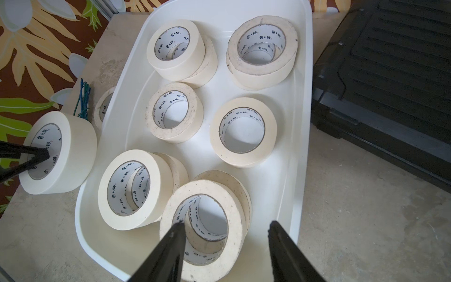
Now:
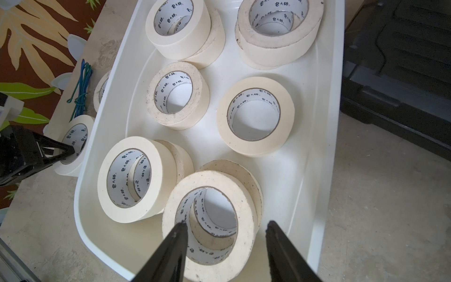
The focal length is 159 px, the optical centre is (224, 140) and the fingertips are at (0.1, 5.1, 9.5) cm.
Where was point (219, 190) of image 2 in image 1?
[212, 197]
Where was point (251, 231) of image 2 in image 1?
[239, 233]
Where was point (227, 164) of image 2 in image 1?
[219, 174]
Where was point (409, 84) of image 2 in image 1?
[363, 107]
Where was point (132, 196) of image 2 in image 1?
[130, 206]
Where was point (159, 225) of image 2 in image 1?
[157, 232]
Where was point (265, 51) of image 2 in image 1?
[251, 77]
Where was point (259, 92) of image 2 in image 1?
[247, 110]
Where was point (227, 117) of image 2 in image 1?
[219, 132]
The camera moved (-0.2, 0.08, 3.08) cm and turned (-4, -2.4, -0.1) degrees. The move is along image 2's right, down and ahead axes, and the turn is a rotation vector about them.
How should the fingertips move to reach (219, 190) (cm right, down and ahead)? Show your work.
Match in image 1: (212, 197)
Lens distortion: small
With the camera's turn undone = (212, 197) rotated by (4, 2.4, 0.1) degrees = (219, 185)
Parallax in y = 185 - 190 = -5 px, too small to triangulate
Depth ≈ 19.2 cm
Right of the camera ≈ -0.6 cm
Down from the camera ≈ 5.6 cm
Offset = (right, down, depth) - fingertips = (-0.6, 5.6, 19.2) - (0.1, 5.1, 9.5) = (-0.7, 0.5, 9.7) cm
Between the fingers? no
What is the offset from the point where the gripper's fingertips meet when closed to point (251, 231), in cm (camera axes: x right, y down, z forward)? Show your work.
Match in image 1: (239, 233)
Lens distortion: small, but non-square pixels can throw off triangulation
Depth ≈ 17.4 cm
Right of the camera ≈ 3.0 cm
Down from the camera ≈ 9.3 cm
Offset = (right, down, depth) - fingertips = (3.0, 9.3, 17.4) - (0.1, 5.1, 9.5) = (2.9, 4.2, 7.9) cm
Between the fingers? no
